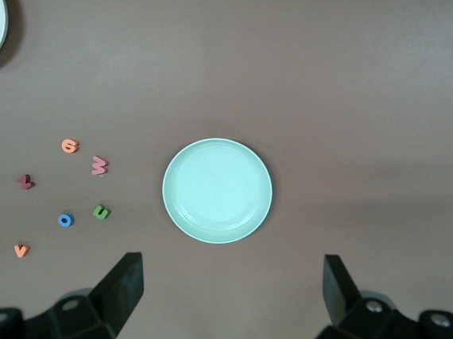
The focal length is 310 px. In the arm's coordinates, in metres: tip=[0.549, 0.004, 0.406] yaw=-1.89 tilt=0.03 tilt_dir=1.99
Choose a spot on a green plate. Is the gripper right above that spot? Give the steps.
Green plate: at (216, 190)
Going straight down, the gripper lands at: (253, 153)
Error right in the image ≈ -0.070 m
Error up in the image ≈ -0.071 m
Image right, in the arm's axes = (cos(yaw), sin(yaw)) = (cos(-1.89), sin(-1.89)) = (-0.314, -0.949)
Image up, in the arm's axes = (-sin(yaw), cos(yaw)) = (0.949, -0.314)
Move = error right * image right + error up * image up = -0.070 * (-0.314, -0.949) + (-0.071) * (0.949, -0.314) = (-0.045, 0.089) m
Target = tip + move = (0.549, 0.004) + (-0.045, 0.089) = (0.504, 0.093) m
Length of the move = sqrt((-0.045)^2 + 0.089^2) = 0.100 m
Lined up (within 0.02 m)? 0.100 >= 0.02, so no
